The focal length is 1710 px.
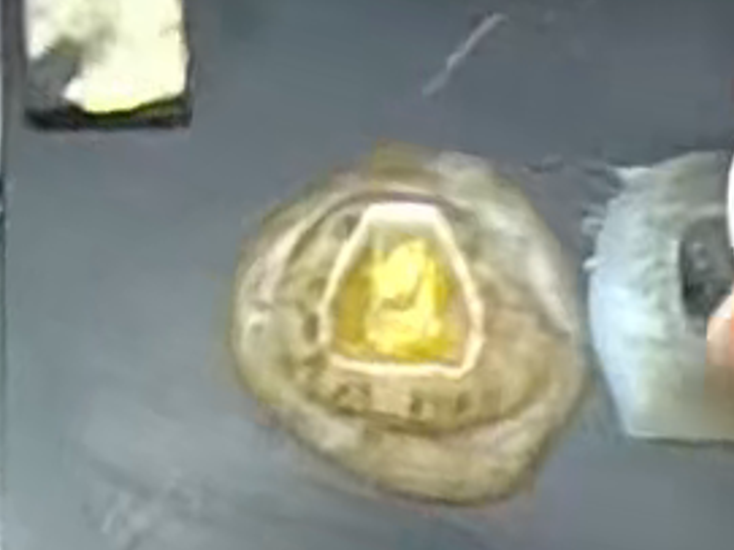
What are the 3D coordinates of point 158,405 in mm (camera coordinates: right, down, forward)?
(-26, 16, 211)

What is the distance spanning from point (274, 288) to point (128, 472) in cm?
2.9

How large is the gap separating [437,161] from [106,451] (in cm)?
5.4

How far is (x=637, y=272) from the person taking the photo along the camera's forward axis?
0.690 feet

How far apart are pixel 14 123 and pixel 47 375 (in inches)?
1.31

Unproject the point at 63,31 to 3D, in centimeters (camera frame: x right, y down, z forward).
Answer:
(-3.8, -3.1, 21.1)

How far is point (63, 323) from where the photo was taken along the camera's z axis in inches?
8.39

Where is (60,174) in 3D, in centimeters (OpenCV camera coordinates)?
(-3.9, -1.3, 21.6)

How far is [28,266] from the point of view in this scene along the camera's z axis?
0.702ft

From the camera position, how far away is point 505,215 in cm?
21.3

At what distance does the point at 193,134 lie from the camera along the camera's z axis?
0.22 meters

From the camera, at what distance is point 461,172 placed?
0.21 meters

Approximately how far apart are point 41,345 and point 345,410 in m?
0.04

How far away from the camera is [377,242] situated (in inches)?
8.12

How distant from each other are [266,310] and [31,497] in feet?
0.12

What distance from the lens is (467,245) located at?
0.20 m

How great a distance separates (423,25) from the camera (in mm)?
222
